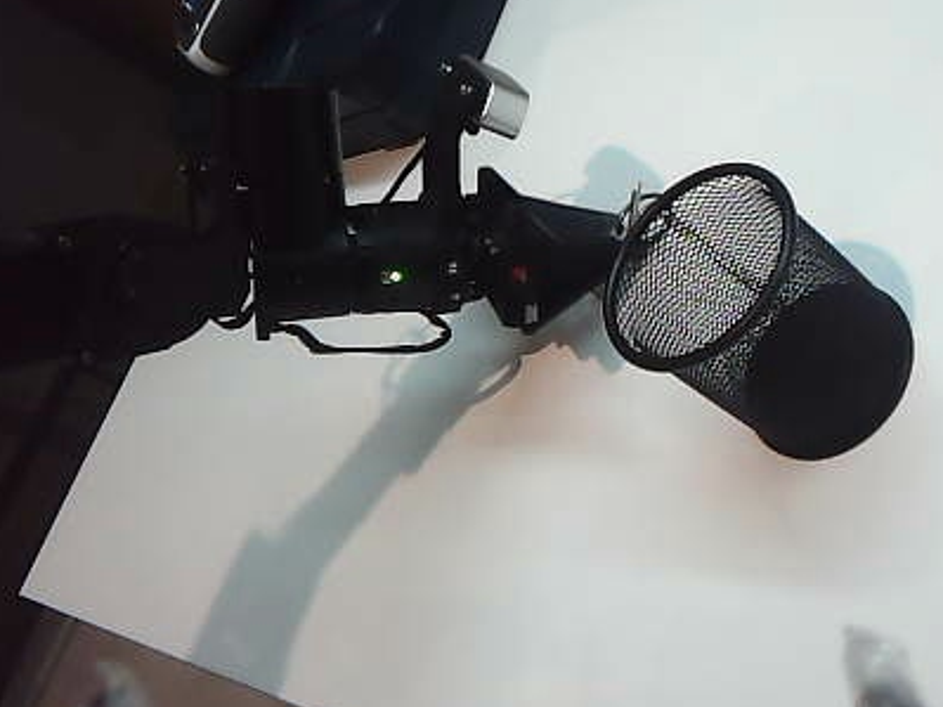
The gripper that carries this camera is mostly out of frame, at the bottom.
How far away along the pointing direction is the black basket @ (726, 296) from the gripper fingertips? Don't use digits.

Three hundred twenty-five millimetres

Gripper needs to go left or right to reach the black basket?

Right

